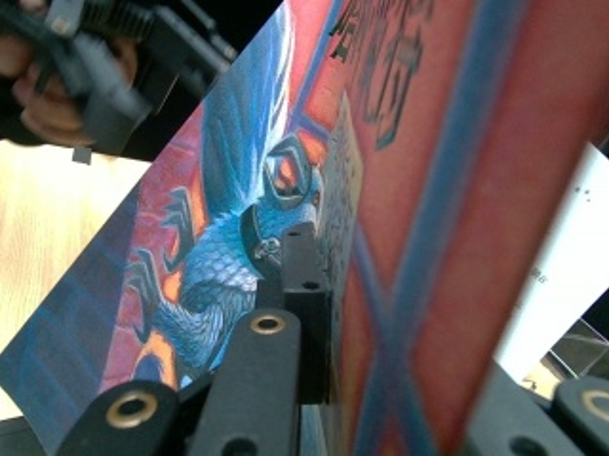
**Question:** How far is the surface at (29, 162) to the surface at (225, 177)?
**Answer:** Roughly 41.7 cm.

**Question:** How far is the surface at (18, 238) to the surface at (113, 126)?
**Answer:** Roughly 26.8 cm.

**Question:** How far is the surface at (246, 333) to the surface at (305, 33)?
**Answer:** Roughly 9.9 cm.

